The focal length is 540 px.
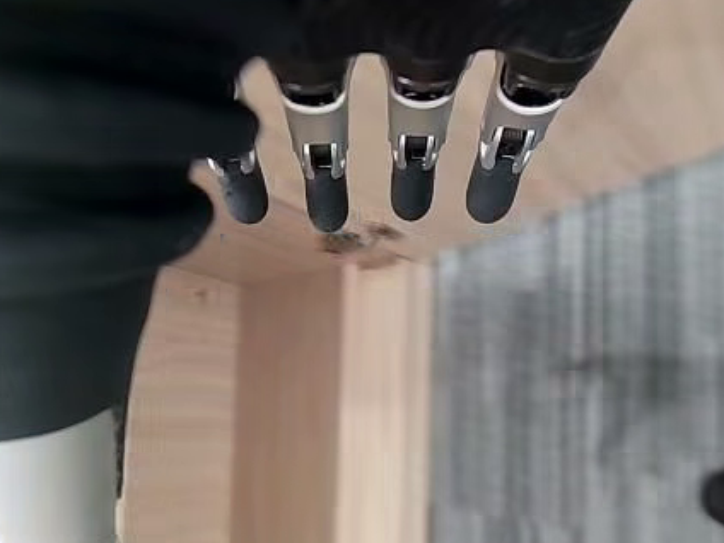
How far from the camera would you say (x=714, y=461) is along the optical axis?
1.879ft

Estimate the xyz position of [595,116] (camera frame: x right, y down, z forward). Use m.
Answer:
(0.203, -0.133, 0.521)

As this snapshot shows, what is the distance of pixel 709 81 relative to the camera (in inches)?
19.44

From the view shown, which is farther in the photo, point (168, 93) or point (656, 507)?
point (656, 507)

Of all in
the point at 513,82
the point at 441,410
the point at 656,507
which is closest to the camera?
the point at 513,82

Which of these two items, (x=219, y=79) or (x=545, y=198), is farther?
(x=545, y=198)

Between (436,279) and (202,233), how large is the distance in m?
0.744

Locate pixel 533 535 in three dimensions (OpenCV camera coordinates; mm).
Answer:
(211, 324, 648)

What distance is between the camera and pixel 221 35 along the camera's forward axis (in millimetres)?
59

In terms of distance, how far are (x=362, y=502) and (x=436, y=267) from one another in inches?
14.07

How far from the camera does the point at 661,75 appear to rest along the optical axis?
1.574 ft

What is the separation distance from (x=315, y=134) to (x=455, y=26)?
71mm

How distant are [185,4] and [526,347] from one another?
703 mm

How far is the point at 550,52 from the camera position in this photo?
4.02 inches

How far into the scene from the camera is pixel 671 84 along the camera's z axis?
0.494 metres

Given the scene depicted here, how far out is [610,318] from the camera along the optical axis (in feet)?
2.165

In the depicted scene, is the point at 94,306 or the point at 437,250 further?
the point at 437,250

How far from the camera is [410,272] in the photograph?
2.547ft

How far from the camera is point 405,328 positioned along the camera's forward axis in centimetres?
75.3

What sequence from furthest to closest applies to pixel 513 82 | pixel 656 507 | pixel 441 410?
1. pixel 441 410
2. pixel 656 507
3. pixel 513 82

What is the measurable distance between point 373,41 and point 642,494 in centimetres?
65.6

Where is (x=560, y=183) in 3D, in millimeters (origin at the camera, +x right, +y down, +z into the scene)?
(216, -94, 636)

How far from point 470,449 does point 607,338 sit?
0.220 m
